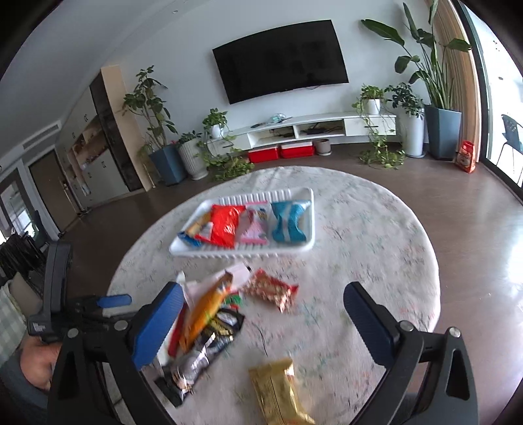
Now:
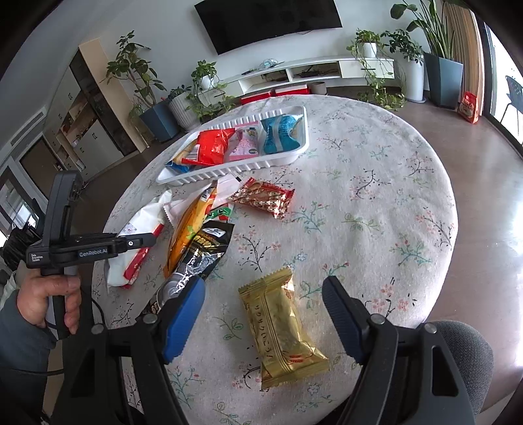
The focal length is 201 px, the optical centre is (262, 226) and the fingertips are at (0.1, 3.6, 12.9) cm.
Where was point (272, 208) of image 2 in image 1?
[278, 303]
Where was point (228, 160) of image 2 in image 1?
[239, 241]
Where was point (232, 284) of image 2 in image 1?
[243, 364]
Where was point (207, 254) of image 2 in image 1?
[222, 338]
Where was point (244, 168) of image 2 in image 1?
[254, 255]
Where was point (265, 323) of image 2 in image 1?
[270, 397]
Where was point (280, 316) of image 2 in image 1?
[282, 393]
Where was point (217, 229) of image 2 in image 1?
[229, 315]
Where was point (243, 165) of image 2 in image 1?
[254, 254]
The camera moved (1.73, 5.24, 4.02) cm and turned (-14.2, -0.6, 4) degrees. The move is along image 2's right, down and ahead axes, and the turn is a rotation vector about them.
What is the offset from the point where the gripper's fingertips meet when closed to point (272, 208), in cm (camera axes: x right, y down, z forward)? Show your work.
Match in image 1: (278, 303)
Lens distortion: too large to triangulate
Depth by eye ≈ 21.3 cm
Right of the camera = (x − centre x) × depth ÷ focal length = (272 − 262) × 21.3 ÷ 201 = 1.1 cm
Down from the camera = (y − centre y) × depth ÷ focal length = (208 − 226) × 21.3 ÷ 201 = -1.9 cm
Offset = (right, down, depth) − fingertips = (1.1, -1.9, 21.3) − (0.1, 3.6, 12.9) = (1.0, -5.5, 8.4) cm
Between the fingers? no
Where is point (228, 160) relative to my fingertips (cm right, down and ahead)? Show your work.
Match in image 1: (239, 241)
Lens distortion: too large to triangulate
Depth by eye ≈ 32.9 cm
Right of the camera ≈ -5.8 cm
Down from the camera ≈ -11.5 cm
Offset = (right, down, depth) − fingertips = (-5.8, -11.5, 32.9) − (0.1, 3.6, 12.9) = (-5.9, -15.1, 20.0) cm
Between the fingers? no
